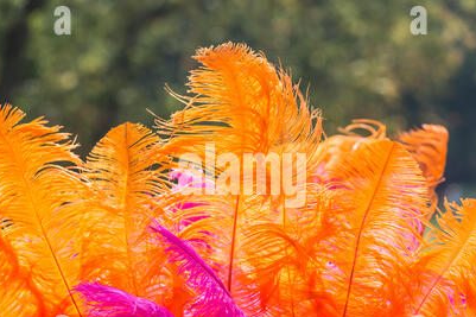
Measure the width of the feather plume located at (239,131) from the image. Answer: around 21 centimeters
